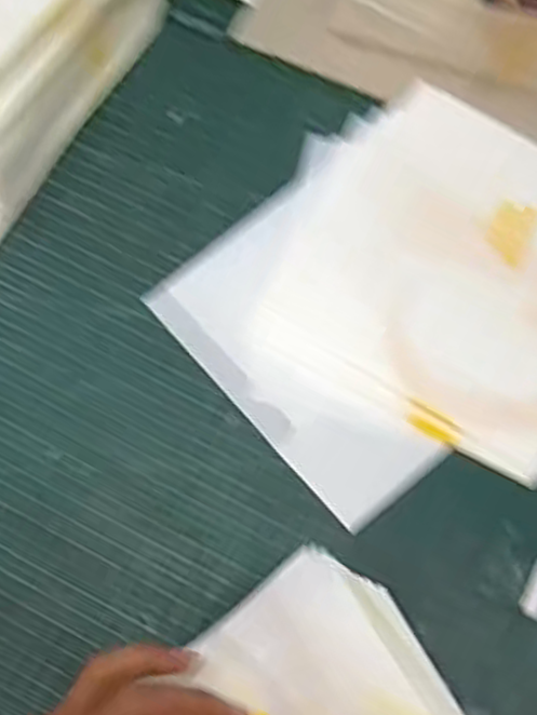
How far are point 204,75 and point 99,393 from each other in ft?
0.720

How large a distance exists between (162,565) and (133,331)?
13.5 centimetres

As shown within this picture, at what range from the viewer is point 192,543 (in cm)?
40.1

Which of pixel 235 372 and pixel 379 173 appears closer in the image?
pixel 235 372

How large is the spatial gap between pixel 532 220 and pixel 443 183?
0.056m

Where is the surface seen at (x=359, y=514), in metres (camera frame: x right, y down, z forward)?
(0.048, 0.083, 0.406)

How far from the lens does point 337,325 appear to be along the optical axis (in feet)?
1.497

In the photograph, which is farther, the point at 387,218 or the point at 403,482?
the point at 387,218

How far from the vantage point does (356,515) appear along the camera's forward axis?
15.96 inches

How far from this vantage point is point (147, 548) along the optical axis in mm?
400

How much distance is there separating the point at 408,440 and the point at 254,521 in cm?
9.5

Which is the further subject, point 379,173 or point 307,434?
point 379,173

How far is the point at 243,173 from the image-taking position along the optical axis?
1.614ft

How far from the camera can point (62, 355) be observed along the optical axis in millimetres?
442

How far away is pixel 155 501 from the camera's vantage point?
0.411 metres

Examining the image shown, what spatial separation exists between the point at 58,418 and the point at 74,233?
0.367ft

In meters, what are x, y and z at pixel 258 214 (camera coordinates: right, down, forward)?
(-0.006, -0.080, 0.481)

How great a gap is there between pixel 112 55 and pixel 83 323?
17.6 cm

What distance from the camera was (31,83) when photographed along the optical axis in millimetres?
473

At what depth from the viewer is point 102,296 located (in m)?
0.457

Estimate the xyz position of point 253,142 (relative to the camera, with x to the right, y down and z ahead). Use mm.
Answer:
(-10, -126, 507)
